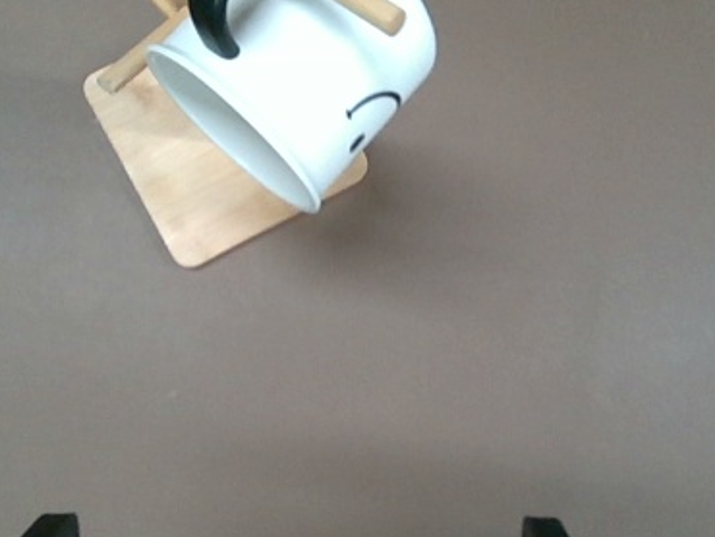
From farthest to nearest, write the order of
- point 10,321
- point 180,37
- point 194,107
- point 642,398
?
point 642,398 → point 10,321 → point 194,107 → point 180,37

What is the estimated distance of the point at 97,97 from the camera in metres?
0.549

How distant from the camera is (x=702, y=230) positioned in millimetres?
605

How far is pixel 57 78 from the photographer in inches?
21.78

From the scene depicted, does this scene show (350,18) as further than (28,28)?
No

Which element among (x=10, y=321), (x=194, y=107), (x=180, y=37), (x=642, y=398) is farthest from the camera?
(x=642, y=398)

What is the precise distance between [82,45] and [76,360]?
0.770 ft

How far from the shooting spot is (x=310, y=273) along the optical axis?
56.2 cm

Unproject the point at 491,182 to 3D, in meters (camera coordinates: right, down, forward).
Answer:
(0.105, -0.067, 0.587)

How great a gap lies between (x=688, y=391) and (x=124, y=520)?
43.9 cm

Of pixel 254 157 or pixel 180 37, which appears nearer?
pixel 180 37

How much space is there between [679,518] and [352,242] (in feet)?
1.085

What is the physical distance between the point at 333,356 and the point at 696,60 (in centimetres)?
38.5

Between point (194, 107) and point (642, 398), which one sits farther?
point (642, 398)

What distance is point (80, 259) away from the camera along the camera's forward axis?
542mm

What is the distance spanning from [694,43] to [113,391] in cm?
53.7

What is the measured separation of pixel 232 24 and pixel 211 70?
0.064ft

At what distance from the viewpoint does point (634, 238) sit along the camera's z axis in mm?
598

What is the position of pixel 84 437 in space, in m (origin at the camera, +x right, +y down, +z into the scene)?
(-0.195, 0.120, 0.529)

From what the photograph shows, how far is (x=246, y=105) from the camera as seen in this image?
0.272 m

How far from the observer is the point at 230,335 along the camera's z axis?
550 millimetres

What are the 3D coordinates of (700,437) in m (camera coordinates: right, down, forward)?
(0.269, 0.133, 0.587)

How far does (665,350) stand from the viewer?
59.1 centimetres
